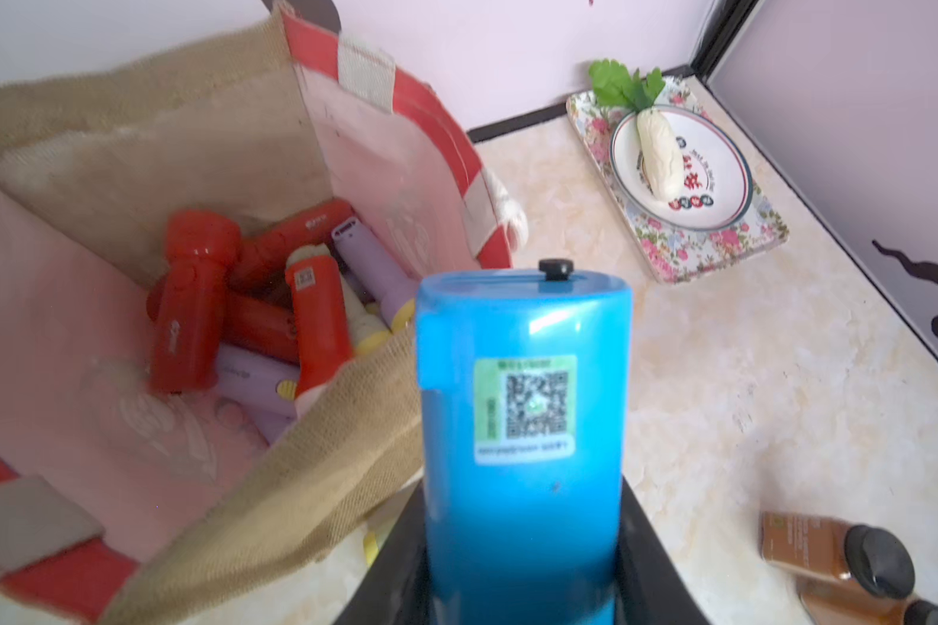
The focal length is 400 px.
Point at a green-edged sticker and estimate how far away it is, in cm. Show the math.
Position in the image: (522, 390)
Opposite edges: (525, 358), (526, 462)
Span in the image = √((526 − 525)² + (462 − 358)²) = 104 px
Actual span ≈ 1.6 cm
Depth = focal length × actual span ÷ span in the image = 400 × 1.6 ÷ 104 = 6.2 cm
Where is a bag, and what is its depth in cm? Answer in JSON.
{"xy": [261, 121], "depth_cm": 27.4}
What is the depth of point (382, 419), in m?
0.189
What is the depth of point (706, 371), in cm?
44.6
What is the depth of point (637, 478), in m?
0.388
